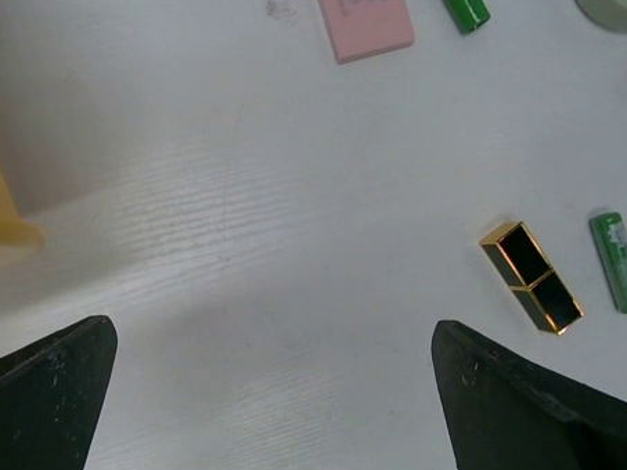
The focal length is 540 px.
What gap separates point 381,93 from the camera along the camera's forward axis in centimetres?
35.2

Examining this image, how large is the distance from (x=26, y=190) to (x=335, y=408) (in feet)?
0.74

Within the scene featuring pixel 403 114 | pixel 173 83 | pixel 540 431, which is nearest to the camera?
pixel 540 431

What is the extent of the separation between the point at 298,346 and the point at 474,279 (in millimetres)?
123

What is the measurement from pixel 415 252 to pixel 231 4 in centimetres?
19.2

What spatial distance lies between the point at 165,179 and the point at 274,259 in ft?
0.27

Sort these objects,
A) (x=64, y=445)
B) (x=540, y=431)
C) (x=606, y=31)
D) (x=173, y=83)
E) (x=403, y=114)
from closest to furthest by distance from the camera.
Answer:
1. (x=540, y=431)
2. (x=64, y=445)
3. (x=173, y=83)
4. (x=403, y=114)
5. (x=606, y=31)

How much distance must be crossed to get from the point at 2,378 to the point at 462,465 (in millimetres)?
99

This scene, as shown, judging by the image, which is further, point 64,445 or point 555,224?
point 555,224

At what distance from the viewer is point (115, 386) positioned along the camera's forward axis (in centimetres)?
31.0

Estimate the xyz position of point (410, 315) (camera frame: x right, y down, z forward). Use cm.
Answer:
(6.2, 5.2, 34.6)

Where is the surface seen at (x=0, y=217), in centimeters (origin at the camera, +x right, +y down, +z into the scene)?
(-10.4, -0.6, 17.5)

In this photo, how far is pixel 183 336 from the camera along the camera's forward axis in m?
0.32

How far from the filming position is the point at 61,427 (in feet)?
0.37

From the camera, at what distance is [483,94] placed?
365mm

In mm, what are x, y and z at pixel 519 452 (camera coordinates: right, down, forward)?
(36, 38, 93)

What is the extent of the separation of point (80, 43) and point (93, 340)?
248 millimetres

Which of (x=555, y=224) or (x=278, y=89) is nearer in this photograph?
(x=278, y=89)

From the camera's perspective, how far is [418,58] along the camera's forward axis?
35.8 cm

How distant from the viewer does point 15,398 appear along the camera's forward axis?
94mm

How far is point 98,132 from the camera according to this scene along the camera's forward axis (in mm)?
318

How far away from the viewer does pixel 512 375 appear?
0.326 feet

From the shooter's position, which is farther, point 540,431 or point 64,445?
point 64,445
